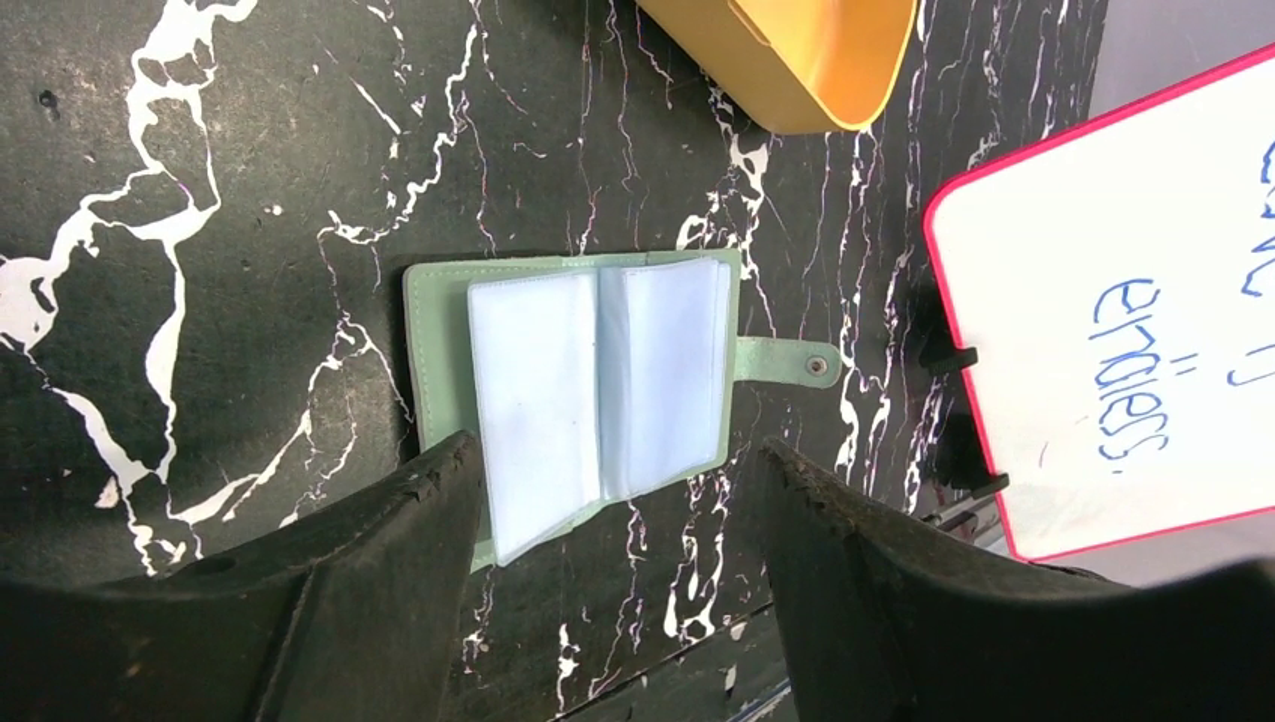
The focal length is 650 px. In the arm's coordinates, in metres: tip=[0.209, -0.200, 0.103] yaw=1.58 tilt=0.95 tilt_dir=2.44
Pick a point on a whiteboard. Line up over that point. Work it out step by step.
Whiteboard: pixel (1099, 236)
Spot straight below the gripper: (449, 383)
Gap right in the image ≈ 0.370 m
Gap up in the image ≈ 0.046 m
Image right, in the arm's axes = (cos(yaw), sin(yaw)) = (cos(1.58), sin(1.58)) = (-0.009, 1.000)
Image up, in the arm's axes = (-sin(yaw), cos(yaw)) = (-1.000, -0.009)
Move = gap right × image right + gap up × image up = 0.370 × (-0.009, 1.000) + 0.046 × (-1.000, -0.009) = (-0.049, 0.370) m
Goal = tip + move = (0.209, -0.200) + (-0.049, 0.370) = (0.160, 0.170) m
Distance to move = √((-0.049)² + 0.370²) = 0.373 m
Lined up before moving (within 0.02 m)? 0.373 ≥ 0.02, so no
